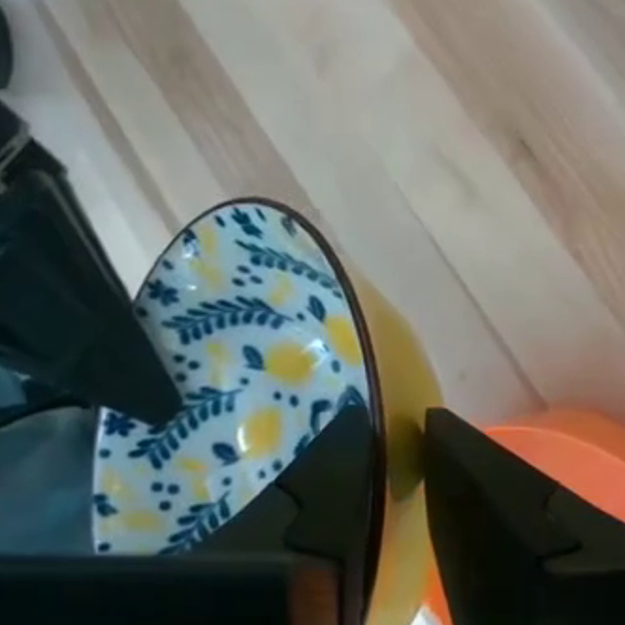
* **claw alignment to the floral mini bowl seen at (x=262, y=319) (m; count right and down as positive):** (-0.03, 0.00)
* **tool tip to the floral mini bowl along axis (m):** 0.05
